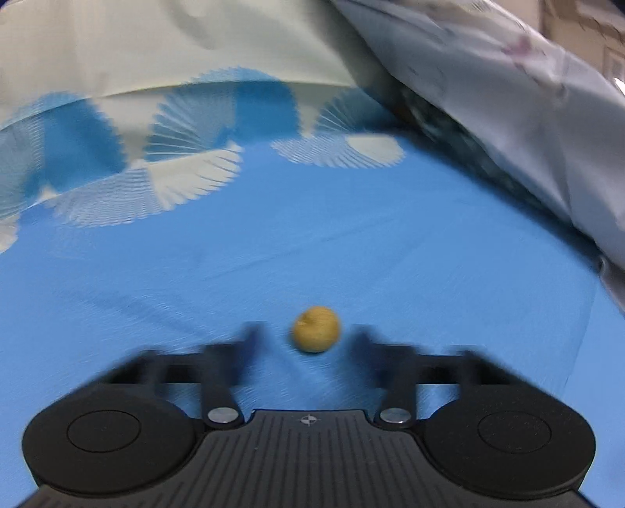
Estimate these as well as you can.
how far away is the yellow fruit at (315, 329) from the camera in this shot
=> I'd say 13.6 cm.
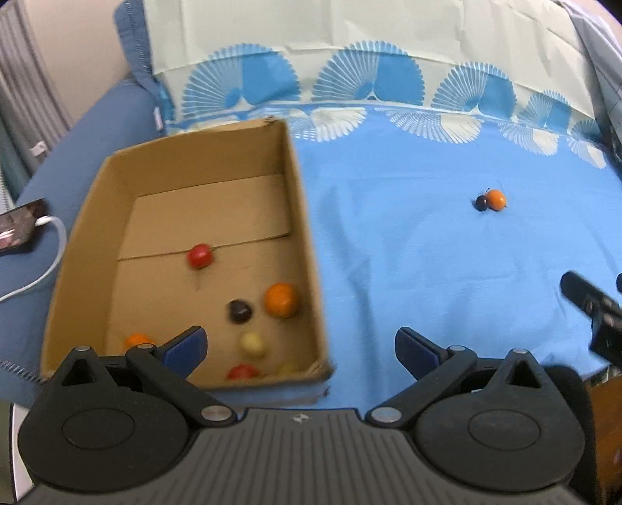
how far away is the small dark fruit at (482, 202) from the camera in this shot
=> I'd say 42.8 cm.
